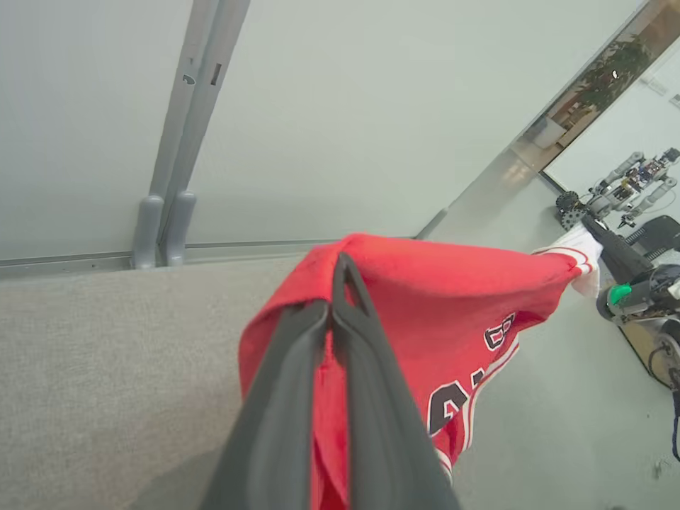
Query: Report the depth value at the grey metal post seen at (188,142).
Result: around 58.0 cm
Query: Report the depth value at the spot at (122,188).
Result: around 57.1 cm
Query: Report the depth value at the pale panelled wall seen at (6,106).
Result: around 39.3 cm
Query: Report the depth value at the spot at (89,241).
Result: around 62.1 cm
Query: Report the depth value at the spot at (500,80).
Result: around 84.9 cm
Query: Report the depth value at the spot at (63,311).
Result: around 30.6 cm
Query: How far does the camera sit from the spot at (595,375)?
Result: around 166.7 cm
